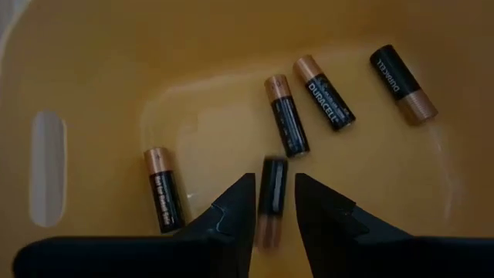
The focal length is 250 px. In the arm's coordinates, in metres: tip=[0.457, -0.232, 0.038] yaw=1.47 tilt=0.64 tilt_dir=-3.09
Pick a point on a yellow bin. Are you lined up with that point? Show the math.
Yellow bin: at (92, 62)
Going straight down, the gripper lands at: (274, 188)
Error right in the picture ≈ -0.084 m
Error up in the picture ≈ 0.057 m
Picture right, in the arm's axes = (cos(yaw), sin(yaw)) = (cos(1.47), sin(1.47)) = (0.101, 0.995)
Picture up, in the arm's axes = (-sin(yaw), cos(yaw)) = (-0.995, 0.101)
Move = error right * picture right + error up * picture up = -0.084 * (0.101, 0.995) + 0.057 * (-0.995, 0.101) = (-0.065, -0.078) m
New position = tip + move = (0.457, -0.232) + (-0.065, -0.078) = (0.392, -0.310) m
Length of the move = sqrt((-0.065)^2 + (-0.078)^2) = 0.102 m
Lined up (within 0.02 m)? 0.102 >= 0.02, so no
